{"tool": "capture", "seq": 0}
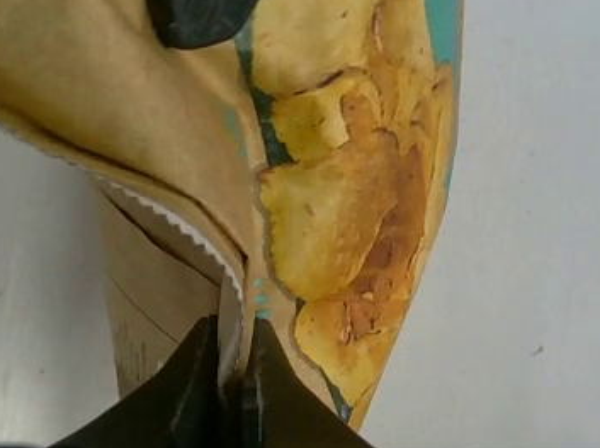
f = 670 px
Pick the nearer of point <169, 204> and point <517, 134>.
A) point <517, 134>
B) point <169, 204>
B) point <169, 204>

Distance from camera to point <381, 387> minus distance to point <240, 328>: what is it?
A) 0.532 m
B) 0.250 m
B) 0.250 m

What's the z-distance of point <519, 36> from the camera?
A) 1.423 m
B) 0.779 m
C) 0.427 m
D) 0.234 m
C) 0.427 m

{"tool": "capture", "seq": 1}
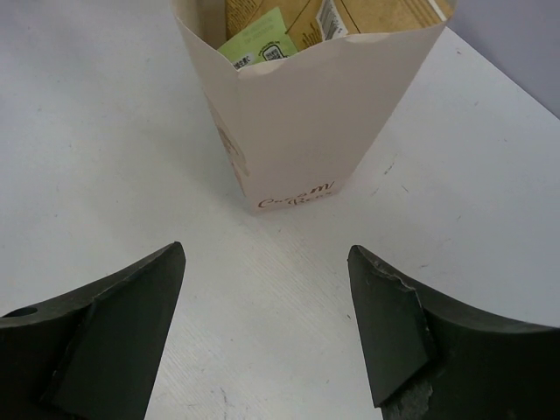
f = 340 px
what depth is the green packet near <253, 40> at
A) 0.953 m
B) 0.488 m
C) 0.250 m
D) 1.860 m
C) 0.250 m

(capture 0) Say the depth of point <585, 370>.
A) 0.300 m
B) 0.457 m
B) 0.457 m

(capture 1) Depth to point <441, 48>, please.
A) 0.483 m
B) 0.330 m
A) 0.483 m

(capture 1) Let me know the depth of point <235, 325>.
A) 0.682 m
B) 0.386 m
B) 0.386 m

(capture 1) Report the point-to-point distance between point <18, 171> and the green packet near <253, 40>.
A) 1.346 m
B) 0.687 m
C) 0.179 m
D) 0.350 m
D) 0.350 m

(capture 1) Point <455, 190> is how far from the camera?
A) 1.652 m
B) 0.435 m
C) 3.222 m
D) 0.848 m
B) 0.435 m

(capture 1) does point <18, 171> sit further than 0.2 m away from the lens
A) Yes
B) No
A) Yes

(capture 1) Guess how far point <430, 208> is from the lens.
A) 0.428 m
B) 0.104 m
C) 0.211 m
A) 0.428 m

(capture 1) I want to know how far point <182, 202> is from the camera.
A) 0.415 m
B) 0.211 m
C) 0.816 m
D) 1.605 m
A) 0.415 m

